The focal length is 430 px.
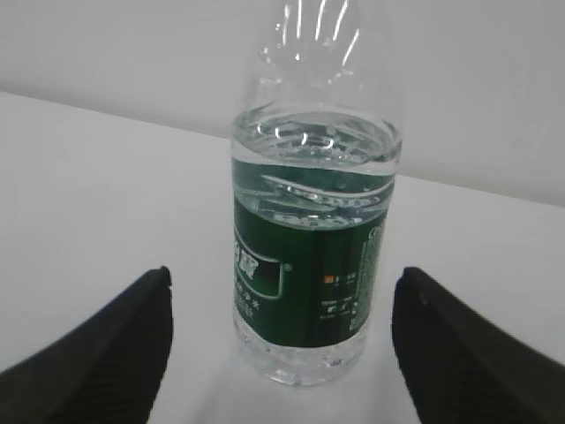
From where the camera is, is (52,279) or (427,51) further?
(427,51)

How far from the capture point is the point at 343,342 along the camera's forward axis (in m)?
0.17

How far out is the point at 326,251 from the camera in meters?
0.15

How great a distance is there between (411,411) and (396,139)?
24.1 centimetres

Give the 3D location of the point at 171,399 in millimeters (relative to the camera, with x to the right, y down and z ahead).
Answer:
(-45, 81, 174)

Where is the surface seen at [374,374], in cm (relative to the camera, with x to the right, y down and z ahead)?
(3.9, 7.7, 18.9)

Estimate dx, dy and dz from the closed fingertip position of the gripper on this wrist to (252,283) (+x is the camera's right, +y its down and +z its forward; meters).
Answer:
(-0.011, 0.008, 0.042)

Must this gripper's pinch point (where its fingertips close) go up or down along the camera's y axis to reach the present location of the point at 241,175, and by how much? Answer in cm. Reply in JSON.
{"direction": "up", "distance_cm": 3.3}

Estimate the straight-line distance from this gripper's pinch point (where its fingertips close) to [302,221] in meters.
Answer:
0.03

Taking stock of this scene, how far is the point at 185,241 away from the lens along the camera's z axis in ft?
0.87

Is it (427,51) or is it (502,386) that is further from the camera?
(427,51)

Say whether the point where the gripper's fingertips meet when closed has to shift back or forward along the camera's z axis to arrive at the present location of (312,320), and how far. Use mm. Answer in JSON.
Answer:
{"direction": "forward", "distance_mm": 39}

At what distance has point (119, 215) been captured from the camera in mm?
288

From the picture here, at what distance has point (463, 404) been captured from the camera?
0.264ft

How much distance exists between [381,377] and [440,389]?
4.05 inches

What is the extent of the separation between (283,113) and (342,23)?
0.10m

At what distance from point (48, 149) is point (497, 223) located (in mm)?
357

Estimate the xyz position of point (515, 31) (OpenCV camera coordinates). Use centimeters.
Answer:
(15.9, -11.4, 30.2)

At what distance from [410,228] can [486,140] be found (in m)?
0.11

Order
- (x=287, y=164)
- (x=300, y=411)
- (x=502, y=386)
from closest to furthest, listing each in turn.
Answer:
(x=502, y=386), (x=287, y=164), (x=300, y=411)

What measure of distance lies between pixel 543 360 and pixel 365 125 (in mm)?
312

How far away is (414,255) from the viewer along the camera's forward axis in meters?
0.26

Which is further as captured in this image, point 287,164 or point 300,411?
point 300,411

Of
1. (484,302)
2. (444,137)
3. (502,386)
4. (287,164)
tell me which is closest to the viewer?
(502,386)

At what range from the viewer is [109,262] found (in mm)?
245

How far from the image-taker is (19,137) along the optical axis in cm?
38.7

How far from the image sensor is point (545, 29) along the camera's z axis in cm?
29.5
